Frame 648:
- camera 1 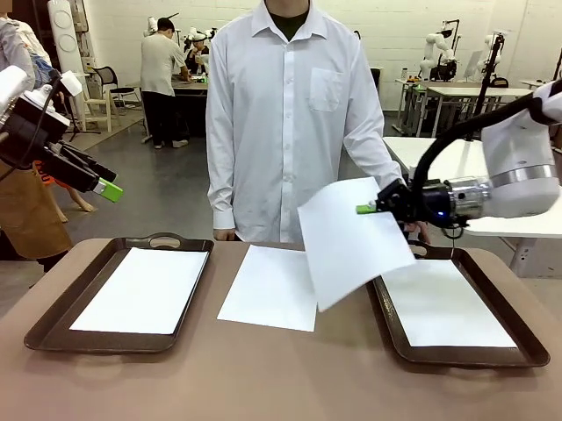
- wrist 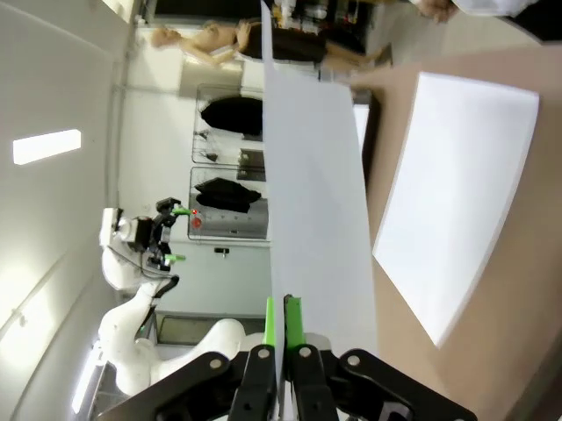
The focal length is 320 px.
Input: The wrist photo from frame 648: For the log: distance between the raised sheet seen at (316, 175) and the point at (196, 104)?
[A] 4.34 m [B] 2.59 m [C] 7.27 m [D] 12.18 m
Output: [A]
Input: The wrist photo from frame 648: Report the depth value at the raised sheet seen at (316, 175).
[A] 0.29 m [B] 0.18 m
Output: [B]
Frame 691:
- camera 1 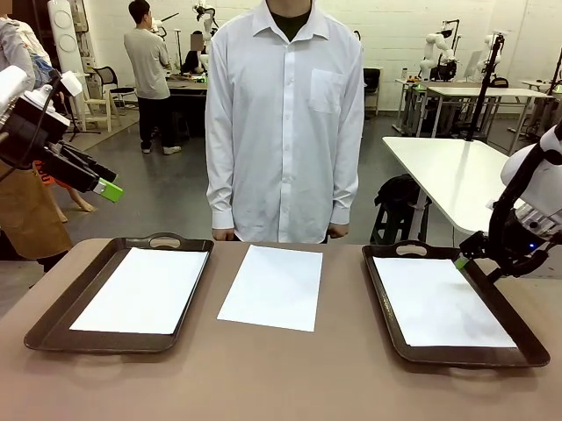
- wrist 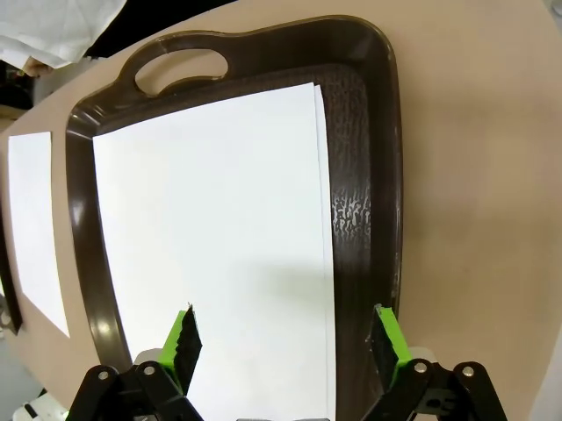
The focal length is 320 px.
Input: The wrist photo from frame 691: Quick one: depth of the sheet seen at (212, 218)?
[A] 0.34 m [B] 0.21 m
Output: [B]
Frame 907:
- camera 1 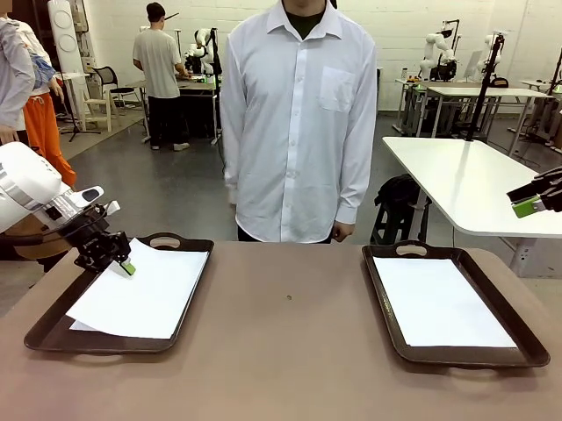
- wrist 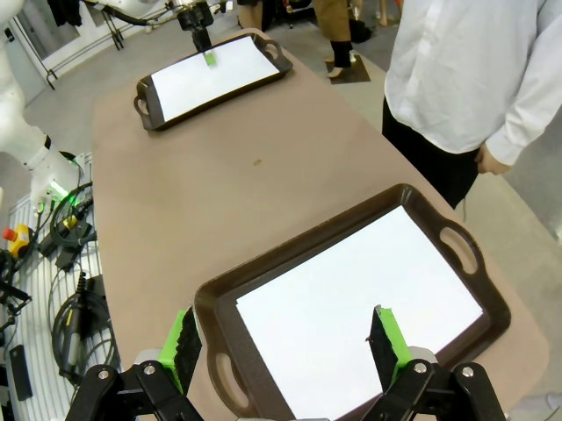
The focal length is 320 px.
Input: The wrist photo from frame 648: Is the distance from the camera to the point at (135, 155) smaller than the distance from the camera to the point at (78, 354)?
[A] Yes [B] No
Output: [B]
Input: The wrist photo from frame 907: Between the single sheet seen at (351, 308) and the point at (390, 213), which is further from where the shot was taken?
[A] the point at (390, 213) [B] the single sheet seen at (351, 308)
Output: [A]
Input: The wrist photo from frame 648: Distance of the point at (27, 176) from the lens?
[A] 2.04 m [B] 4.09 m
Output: [A]
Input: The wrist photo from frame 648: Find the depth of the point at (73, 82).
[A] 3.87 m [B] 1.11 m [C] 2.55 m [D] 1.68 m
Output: [C]
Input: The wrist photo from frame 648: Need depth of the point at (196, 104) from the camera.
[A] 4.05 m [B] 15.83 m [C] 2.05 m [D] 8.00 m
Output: [A]
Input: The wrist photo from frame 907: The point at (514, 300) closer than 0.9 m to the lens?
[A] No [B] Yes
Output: [B]
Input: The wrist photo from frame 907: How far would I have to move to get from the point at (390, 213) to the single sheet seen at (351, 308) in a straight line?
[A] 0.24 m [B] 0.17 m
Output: [B]
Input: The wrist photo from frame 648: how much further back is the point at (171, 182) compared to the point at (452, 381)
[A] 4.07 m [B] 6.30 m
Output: [A]
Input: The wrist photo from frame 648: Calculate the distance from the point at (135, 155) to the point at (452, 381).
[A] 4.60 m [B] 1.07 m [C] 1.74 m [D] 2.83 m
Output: [A]
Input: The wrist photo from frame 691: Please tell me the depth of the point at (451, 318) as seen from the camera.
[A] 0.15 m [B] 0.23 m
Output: [A]
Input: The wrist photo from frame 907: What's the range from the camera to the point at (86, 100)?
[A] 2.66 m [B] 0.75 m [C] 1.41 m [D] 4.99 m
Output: [A]
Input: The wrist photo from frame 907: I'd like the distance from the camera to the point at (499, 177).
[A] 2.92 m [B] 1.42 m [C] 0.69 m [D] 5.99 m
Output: [B]
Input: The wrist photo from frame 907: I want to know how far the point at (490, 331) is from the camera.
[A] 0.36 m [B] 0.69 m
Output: [A]
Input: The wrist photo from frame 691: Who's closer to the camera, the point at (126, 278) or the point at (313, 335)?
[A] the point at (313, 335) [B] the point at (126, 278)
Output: [A]
